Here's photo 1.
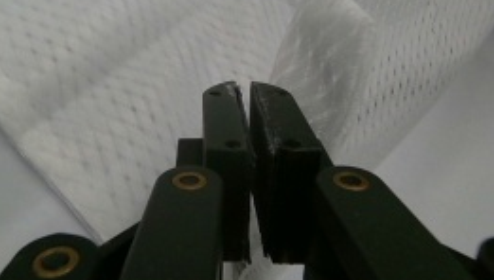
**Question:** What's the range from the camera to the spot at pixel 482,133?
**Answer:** about 0.266 m

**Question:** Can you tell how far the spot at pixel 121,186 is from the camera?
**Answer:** about 0.140 m

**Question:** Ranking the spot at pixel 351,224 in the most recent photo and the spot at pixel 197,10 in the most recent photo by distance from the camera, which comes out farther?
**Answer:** the spot at pixel 197,10 in the most recent photo

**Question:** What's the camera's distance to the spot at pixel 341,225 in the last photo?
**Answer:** about 0.067 m

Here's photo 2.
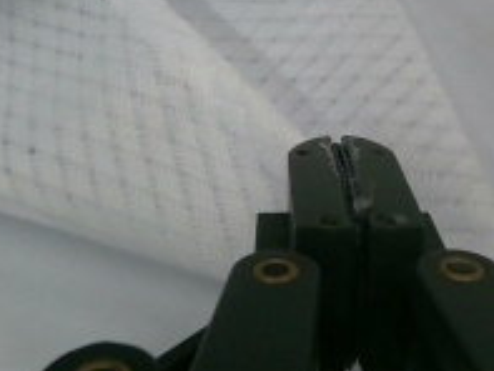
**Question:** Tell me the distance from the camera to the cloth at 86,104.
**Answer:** about 0.141 m

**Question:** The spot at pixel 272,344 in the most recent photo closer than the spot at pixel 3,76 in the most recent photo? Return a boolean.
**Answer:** true

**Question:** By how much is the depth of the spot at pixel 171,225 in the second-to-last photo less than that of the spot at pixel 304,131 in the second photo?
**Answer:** 0.056 m

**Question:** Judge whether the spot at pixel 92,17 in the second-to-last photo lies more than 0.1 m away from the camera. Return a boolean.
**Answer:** true

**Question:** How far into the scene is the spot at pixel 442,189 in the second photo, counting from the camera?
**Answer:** about 0.111 m

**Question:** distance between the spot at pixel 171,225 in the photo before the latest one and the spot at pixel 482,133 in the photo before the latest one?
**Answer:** about 0.255 m

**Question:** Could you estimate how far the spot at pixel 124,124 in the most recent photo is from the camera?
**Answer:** about 0.133 m

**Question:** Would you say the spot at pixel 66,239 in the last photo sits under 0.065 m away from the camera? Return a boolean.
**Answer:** false

